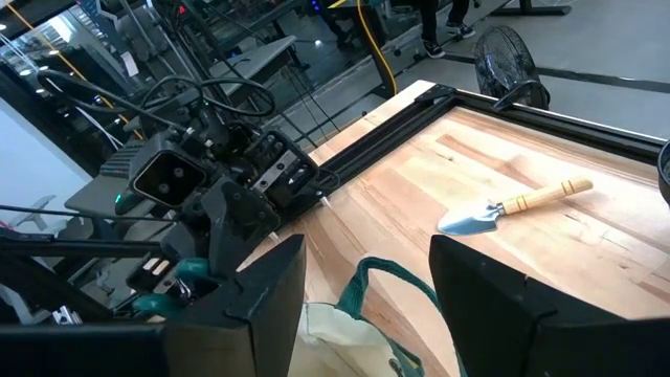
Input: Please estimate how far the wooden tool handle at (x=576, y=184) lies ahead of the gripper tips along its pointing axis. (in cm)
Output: 26.0
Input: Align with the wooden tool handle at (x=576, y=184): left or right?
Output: right
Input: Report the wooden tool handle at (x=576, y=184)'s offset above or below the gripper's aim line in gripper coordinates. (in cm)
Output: down: 7.4
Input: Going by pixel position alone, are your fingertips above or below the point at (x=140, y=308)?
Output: above
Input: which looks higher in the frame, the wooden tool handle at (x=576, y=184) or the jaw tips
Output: the wooden tool handle at (x=576, y=184)
